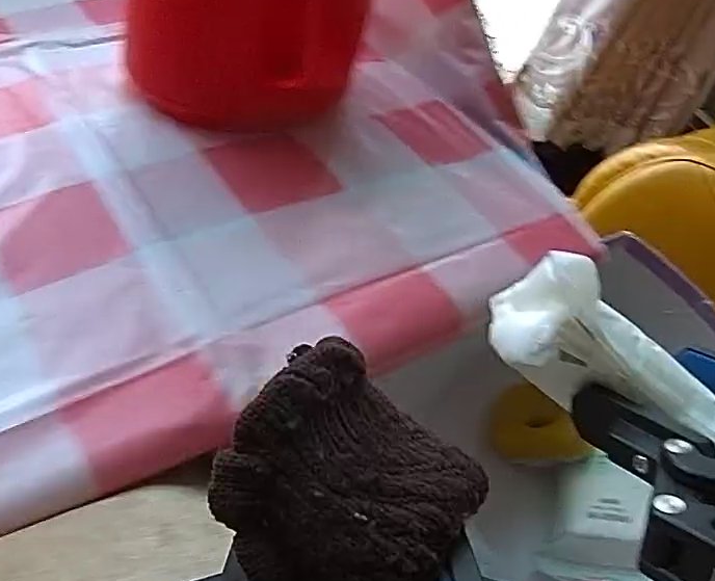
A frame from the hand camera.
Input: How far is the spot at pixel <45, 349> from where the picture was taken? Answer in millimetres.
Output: around 214mm
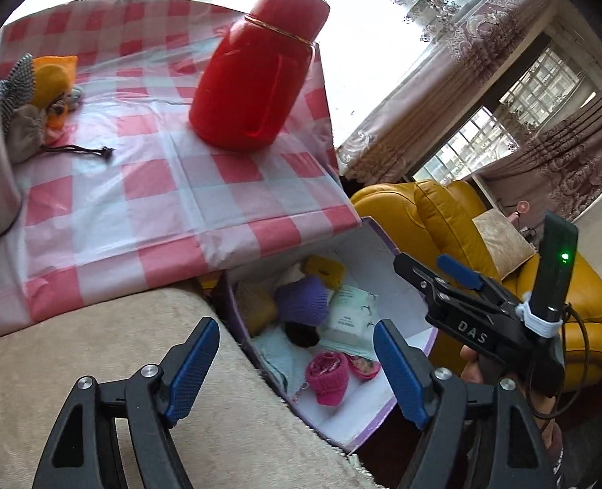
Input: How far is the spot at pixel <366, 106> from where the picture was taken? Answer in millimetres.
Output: around 1088mm
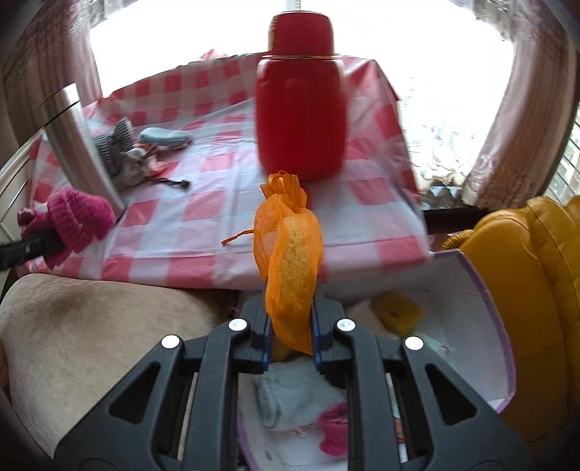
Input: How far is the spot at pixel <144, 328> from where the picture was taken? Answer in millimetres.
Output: around 139mm
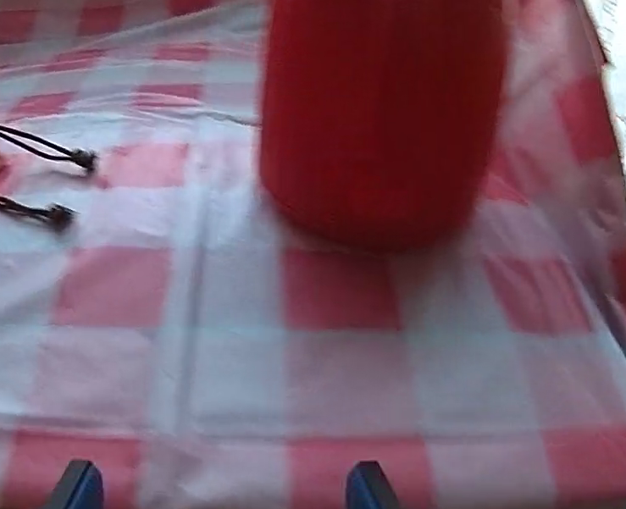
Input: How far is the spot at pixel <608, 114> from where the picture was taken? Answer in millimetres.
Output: around 286mm
